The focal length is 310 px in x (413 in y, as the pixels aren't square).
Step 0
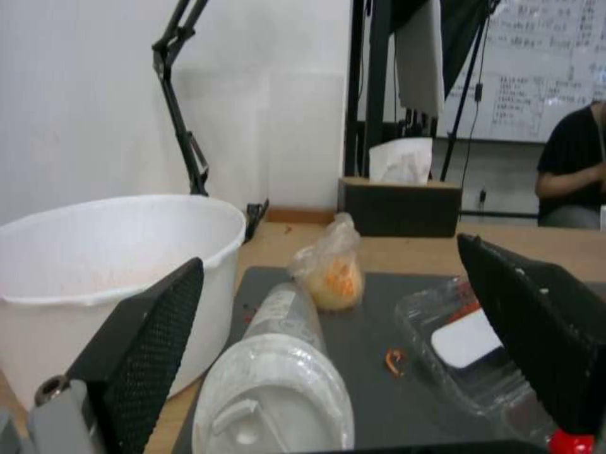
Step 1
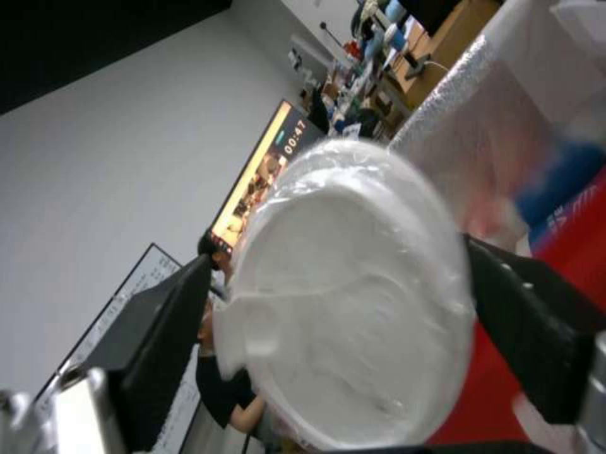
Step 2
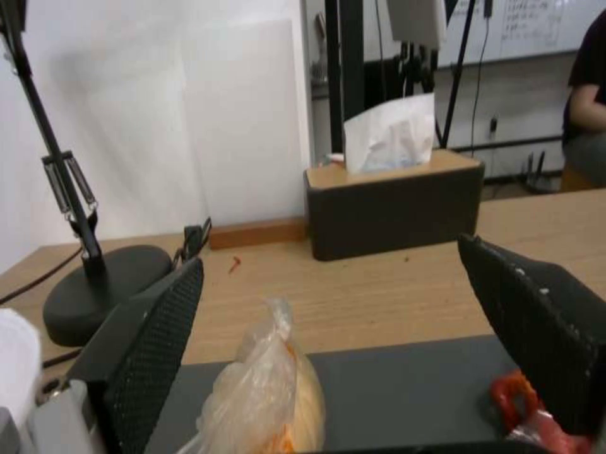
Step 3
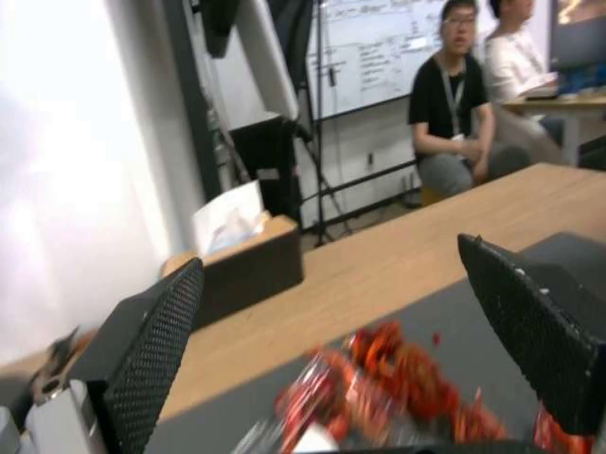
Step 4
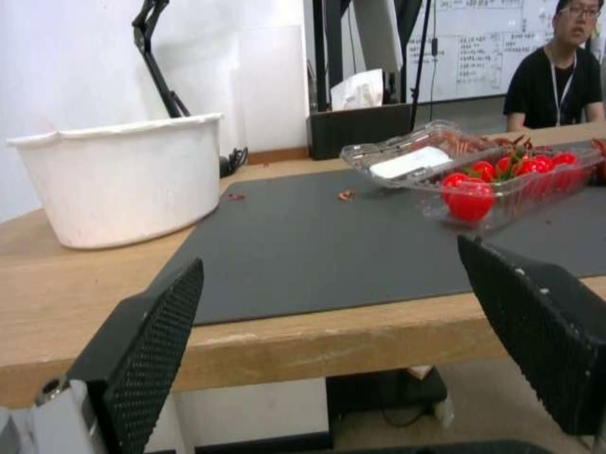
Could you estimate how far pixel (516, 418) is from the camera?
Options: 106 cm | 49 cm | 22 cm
106 cm
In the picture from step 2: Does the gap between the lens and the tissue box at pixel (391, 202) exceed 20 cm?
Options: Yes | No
Yes
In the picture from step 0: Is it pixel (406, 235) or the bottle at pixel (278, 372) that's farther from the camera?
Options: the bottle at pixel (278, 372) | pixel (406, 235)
pixel (406, 235)
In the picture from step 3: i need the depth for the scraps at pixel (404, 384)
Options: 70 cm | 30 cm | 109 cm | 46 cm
30 cm
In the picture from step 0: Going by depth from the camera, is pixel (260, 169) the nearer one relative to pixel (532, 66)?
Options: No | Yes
Yes
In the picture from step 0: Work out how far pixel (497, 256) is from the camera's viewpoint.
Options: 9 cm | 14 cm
9 cm
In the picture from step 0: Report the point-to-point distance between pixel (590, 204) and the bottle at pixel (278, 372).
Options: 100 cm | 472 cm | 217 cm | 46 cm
217 cm
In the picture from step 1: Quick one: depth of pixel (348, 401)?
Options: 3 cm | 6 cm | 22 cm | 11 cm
11 cm
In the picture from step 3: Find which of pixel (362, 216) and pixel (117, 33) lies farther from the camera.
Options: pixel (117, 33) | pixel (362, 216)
pixel (362, 216)
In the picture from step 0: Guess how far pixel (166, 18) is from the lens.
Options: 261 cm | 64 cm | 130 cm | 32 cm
64 cm
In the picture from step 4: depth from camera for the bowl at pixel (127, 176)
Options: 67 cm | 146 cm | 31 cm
31 cm
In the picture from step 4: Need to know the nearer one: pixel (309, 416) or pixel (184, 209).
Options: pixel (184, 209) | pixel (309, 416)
pixel (184, 209)
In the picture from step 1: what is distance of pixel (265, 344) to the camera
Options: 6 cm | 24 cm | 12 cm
12 cm
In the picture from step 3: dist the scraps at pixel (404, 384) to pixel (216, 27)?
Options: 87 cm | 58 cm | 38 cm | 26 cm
87 cm
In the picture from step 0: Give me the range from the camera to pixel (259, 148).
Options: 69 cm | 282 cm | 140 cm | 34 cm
69 cm
